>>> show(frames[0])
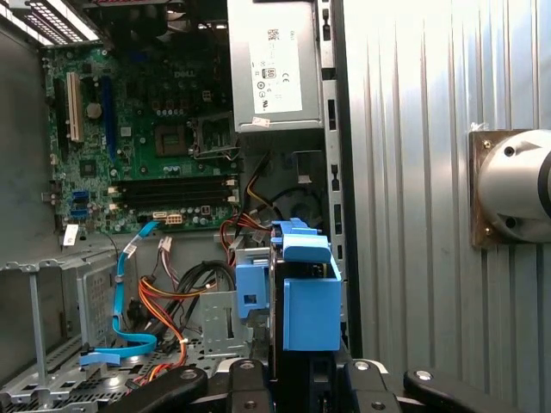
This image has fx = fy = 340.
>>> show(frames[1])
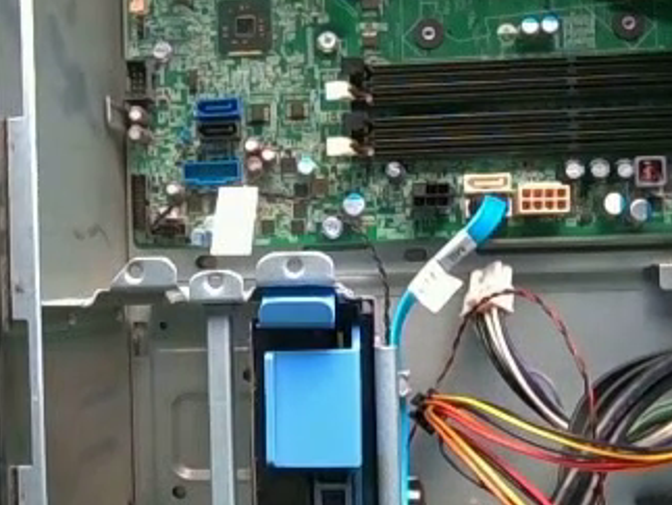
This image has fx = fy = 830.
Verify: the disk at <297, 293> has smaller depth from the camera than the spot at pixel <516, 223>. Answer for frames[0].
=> Yes.
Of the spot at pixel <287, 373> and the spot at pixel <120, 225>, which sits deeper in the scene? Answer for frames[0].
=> That would be the spot at pixel <120, 225>.
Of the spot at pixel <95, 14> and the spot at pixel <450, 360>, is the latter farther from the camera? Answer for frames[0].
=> Yes.
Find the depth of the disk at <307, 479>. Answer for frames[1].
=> That's 183 millimeters.
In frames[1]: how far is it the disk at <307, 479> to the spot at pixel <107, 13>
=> About 213 millimeters apart.
